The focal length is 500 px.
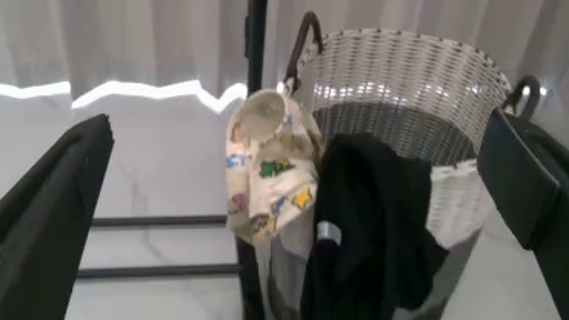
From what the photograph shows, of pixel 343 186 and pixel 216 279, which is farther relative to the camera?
pixel 216 279

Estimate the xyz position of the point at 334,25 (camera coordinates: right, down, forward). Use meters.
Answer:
(0.151, -0.414, 1.520)

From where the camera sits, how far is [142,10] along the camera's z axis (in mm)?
1409

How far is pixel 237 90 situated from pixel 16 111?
2.136ft

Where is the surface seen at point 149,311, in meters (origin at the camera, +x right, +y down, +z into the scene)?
(-0.246, 0.275, 0.902)

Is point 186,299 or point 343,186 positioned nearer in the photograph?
point 343,186

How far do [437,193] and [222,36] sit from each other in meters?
1.043

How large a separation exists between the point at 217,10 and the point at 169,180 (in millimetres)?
534

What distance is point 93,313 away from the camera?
0.882m

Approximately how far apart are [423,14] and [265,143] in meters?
1.199

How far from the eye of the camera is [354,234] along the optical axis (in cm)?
52.2

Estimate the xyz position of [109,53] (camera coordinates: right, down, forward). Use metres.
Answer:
(-0.536, -0.327, 1.480)

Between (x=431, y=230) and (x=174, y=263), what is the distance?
566 millimetres

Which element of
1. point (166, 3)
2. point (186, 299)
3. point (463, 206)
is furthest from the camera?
point (166, 3)

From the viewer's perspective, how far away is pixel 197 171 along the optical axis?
124.6cm

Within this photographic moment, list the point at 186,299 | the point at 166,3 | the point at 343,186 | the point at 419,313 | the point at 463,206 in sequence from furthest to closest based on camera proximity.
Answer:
the point at 166,3 → the point at 186,299 → the point at 419,313 → the point at 463,206 → the point at 343,186

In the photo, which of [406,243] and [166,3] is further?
[166,3]

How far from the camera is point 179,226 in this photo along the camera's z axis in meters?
1.080

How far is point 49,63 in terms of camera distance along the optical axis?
57.95 inches

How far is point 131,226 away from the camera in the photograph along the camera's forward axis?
1064mm

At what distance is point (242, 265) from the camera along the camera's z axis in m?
0.985

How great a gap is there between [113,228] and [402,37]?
703 mm

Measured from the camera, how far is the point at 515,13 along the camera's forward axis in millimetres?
1592
